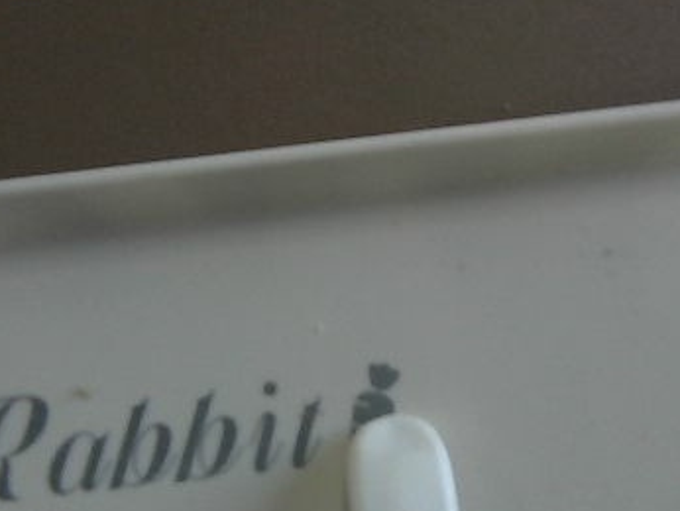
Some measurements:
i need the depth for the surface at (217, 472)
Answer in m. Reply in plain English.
From the lens, the surface at (217, 472) is about 0.158 metres away.

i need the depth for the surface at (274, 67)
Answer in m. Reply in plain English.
From the lens, the surface at (274, 67) is about 0.167 metres away.

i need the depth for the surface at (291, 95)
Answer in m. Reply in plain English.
From the lens, the surface at (291, 95) is about 0.166 metres away.

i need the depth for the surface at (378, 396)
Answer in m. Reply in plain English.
From the lens, the surface at (378, 396) is about 0.157 metres away.

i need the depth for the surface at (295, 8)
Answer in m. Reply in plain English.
From the lens, the surface at (295, 8) is about 0.168 metres away.

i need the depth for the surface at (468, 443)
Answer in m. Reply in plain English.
From the lens, the surface at (468, 443) is about 0.155 metres away.

